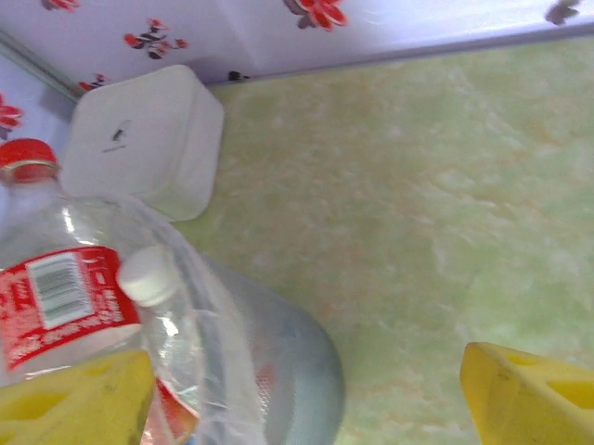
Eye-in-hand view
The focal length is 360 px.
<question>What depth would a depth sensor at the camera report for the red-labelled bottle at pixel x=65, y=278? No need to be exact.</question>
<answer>I'd say 17 cm.</answer>
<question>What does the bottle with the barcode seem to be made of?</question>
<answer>Clear plastic</answer>
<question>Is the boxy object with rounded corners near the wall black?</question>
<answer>No, the boxy object with rounded corners is white.</answer>
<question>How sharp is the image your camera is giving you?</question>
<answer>Somewhat soft and grainy</answer>
